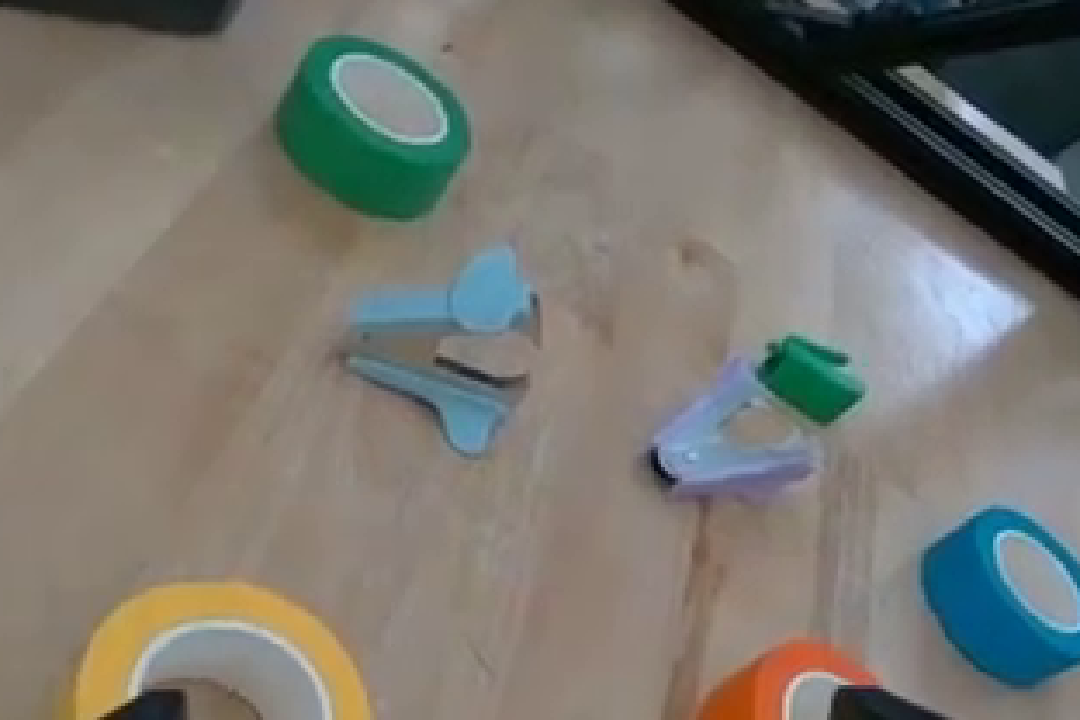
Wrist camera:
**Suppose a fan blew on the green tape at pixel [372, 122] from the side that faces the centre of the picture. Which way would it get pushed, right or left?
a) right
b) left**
b) left

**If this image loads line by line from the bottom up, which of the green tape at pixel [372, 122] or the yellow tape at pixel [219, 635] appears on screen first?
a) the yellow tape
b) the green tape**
a) the yellow tape

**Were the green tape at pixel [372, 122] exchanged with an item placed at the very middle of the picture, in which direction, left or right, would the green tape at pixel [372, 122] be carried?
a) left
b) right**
b) right

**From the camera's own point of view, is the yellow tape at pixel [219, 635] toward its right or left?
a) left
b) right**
a) left

